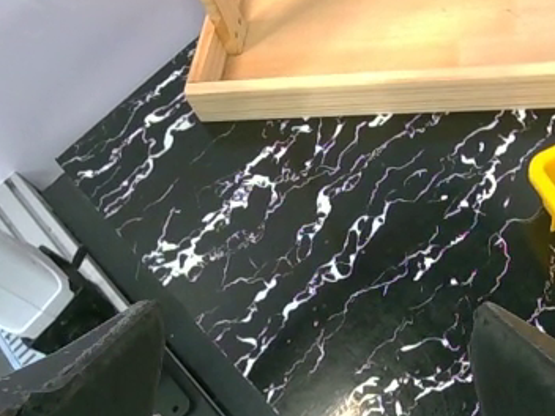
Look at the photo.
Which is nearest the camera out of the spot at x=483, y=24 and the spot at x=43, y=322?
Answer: spot at x=43, y=322
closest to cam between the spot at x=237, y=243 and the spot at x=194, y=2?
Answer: spot at x=237, y=243
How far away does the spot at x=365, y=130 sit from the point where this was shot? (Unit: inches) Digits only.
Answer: 26.3
